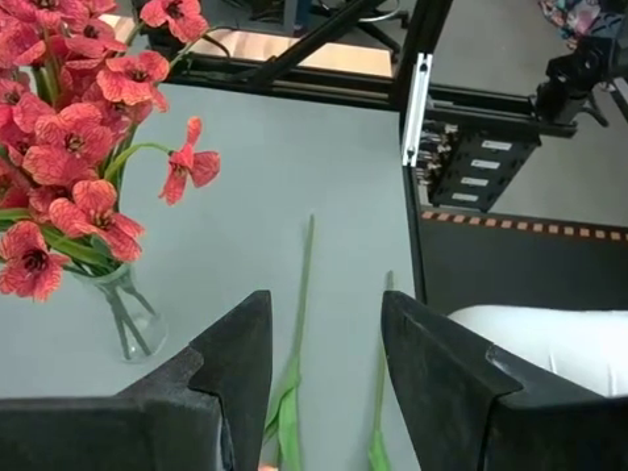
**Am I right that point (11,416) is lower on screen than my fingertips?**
yes

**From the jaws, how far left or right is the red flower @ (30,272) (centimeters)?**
left 11.7cm

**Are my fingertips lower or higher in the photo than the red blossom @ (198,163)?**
lower

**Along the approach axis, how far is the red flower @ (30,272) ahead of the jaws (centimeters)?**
6.3cm

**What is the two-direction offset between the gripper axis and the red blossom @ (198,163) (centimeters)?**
left 4.9cm, up 2.4cm

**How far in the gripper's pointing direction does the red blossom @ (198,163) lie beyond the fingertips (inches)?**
3.3in

